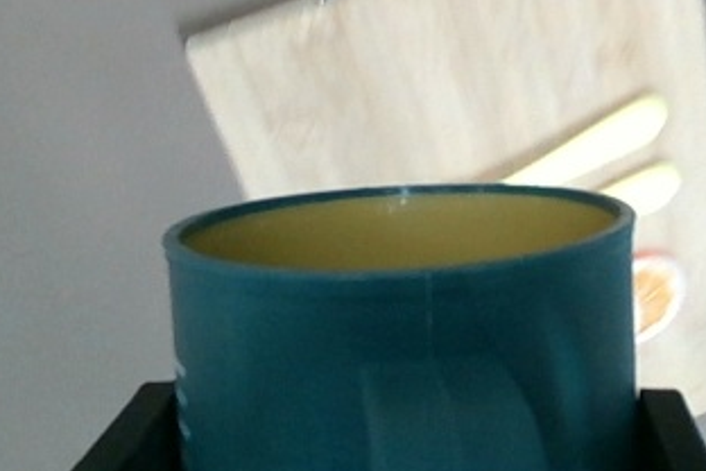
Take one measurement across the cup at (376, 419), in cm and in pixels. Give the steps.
Real size: about 6.5 cm
Endpoints: (181, 423), (633, 414)
Size in pixels = sqrt((633 - 181)^2 + (423 - 414)^2) = 452 px
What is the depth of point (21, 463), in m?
0.437
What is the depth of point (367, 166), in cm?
41.3
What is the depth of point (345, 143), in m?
0.406
